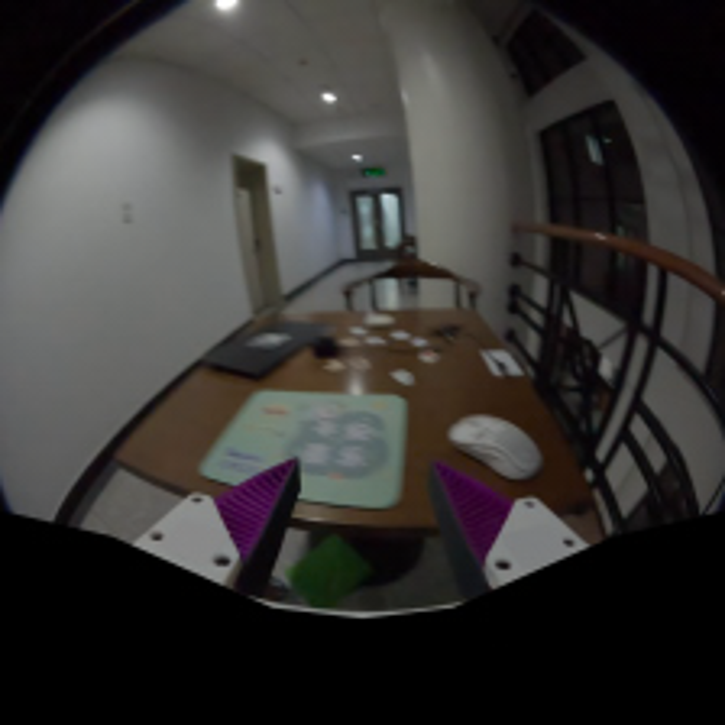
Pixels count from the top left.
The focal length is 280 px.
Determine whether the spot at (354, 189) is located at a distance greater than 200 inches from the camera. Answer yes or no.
yes
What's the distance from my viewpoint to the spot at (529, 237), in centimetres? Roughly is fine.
approximately 143 centimetres
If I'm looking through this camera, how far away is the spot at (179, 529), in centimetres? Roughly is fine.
approximately 7 centimetres
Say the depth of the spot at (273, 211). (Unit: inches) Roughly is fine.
approximately 137 inches
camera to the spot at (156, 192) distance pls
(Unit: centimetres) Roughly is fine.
approximately 146 centimetres
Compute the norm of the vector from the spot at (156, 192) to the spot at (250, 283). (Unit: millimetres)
approximately 2058 millimetres
